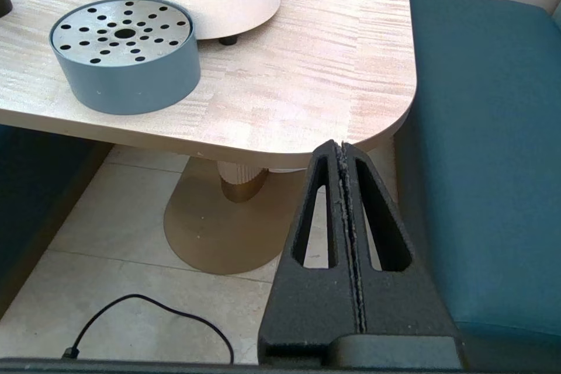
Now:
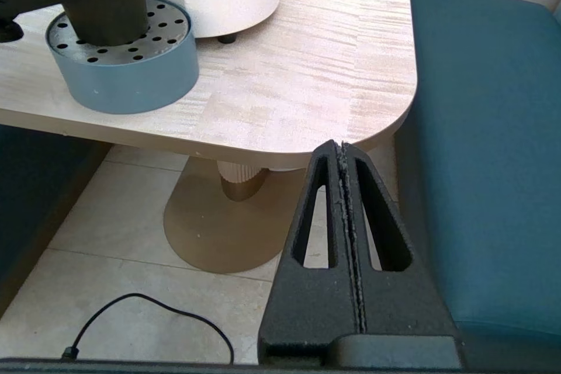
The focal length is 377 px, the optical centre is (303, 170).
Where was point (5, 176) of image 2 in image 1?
[6, 177]
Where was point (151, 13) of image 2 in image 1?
[153, 15]
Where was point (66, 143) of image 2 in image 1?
[66, 144]
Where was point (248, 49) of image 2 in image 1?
[249, 51]
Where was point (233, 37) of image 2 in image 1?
[234, 38]
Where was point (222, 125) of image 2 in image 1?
[223, 126]
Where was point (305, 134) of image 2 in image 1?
[305, 135]
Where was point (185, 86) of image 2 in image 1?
[187, 87]
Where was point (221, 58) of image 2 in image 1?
[223, 59]
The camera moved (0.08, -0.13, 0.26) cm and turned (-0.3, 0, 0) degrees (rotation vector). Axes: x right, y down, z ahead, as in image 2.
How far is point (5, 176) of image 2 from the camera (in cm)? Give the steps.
Same point in image 1: (6, 177)
Lens distortion: small
Without the rotation = (6, 177) rotated by (0.3, 0, 0) degrees = (6, 175)
Disparity in x = 6 - 5 = 1 px, too small to triangulate
Depth by eye ≈ 81.0 cm
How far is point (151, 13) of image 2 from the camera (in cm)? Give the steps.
Same point in image 1: (153, 15)
Lens distortion: small
Without the rotation = (153, 15) rotated by (0.3, 0, 0) degrees = (153, 13)
Disparity in x = 153 - 151 = 2 px, too small to triangulate
Depth by eye ≈ 35.0 cm
